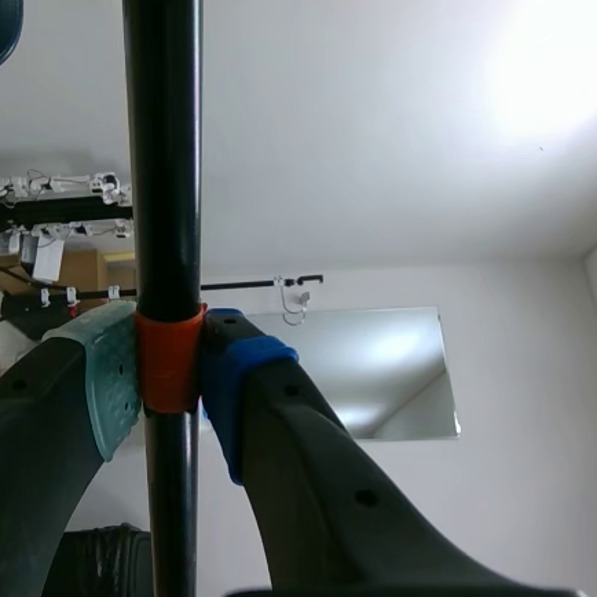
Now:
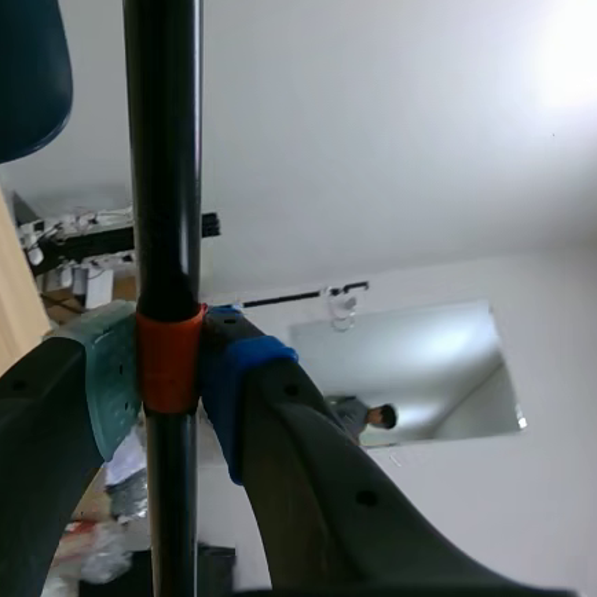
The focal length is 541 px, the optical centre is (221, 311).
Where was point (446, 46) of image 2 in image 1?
[421, 44]
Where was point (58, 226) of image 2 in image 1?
[8, 187]
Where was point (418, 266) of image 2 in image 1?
[373, 267]
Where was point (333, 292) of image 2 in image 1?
[287, 282]
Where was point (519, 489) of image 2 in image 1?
[449, 492]
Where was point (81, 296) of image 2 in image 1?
[29, 264]
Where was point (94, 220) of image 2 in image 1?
[47, 186]
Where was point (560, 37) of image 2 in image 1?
[530, 51]
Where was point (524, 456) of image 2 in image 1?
[457, 461]
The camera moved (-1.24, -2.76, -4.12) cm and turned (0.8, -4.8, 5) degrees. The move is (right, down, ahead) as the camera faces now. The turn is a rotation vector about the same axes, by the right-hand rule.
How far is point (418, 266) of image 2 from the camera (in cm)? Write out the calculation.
Match in image 1: (373, 267)
Lens distortion: small
Without the rotation = (373, 267) rotated by (-0.8, 4.8, -5) degrees = (419, 258)
Disparity in y = 258 − 266 = -8 px, too small to triangulate
Depth by eye ≈ 246.8 cm
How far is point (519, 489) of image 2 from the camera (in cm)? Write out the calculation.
Match in image 1: (449, 492)
Lens distortion: small
Without the rotation = (449, 492) rotated by (-0.8, 4.8, -5) degrees = (522, 485)
Disparity in y = 485 − 489 = -4 px, too small to triangulate
Depth by eye ≈ 216.2 cm
